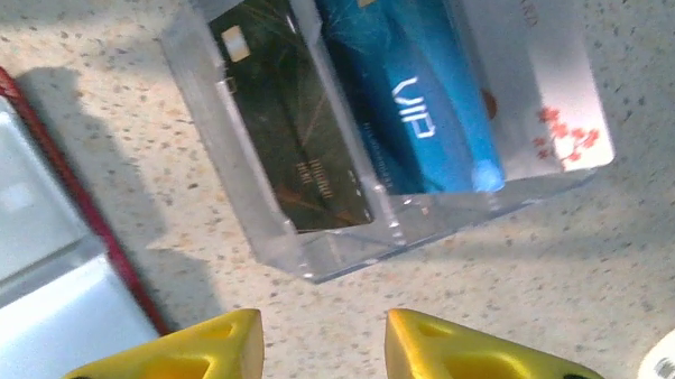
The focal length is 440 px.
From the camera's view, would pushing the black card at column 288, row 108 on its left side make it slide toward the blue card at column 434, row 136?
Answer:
yes
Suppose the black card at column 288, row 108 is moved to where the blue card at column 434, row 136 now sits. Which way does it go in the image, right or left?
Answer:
right
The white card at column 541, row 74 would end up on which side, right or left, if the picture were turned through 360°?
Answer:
right
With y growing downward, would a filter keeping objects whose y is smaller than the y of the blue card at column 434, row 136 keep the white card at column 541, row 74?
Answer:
yes
